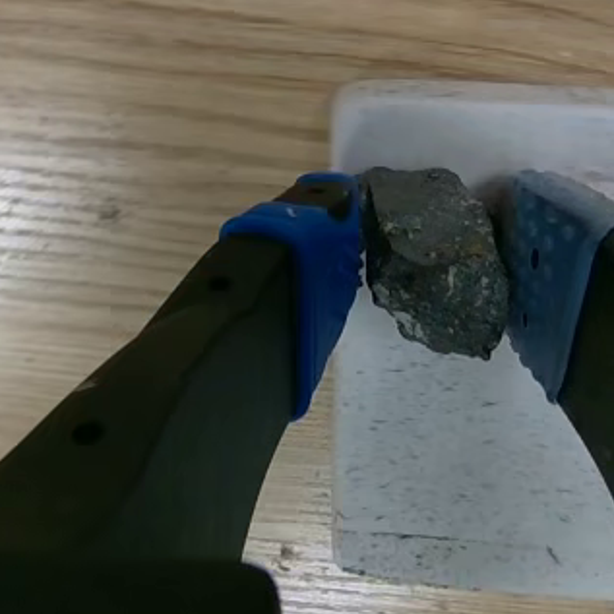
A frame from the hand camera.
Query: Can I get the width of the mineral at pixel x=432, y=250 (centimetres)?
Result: Around 2.2 centimetres.
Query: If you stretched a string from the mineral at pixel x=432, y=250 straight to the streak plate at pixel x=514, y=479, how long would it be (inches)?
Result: Around 1.9 inches.
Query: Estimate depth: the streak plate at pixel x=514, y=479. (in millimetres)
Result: Around 137 millimetres.
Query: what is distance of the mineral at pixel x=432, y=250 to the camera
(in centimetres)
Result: Around 12.0 centimetres.
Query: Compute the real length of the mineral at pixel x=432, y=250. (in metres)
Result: Around 0.031 metres.
